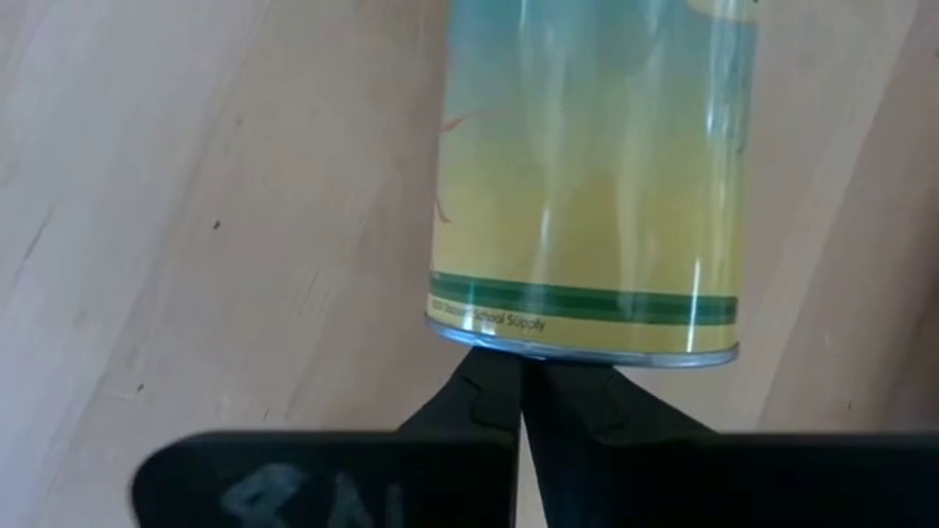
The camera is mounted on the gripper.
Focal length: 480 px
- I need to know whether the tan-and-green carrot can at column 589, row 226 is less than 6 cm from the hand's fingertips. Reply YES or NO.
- YES
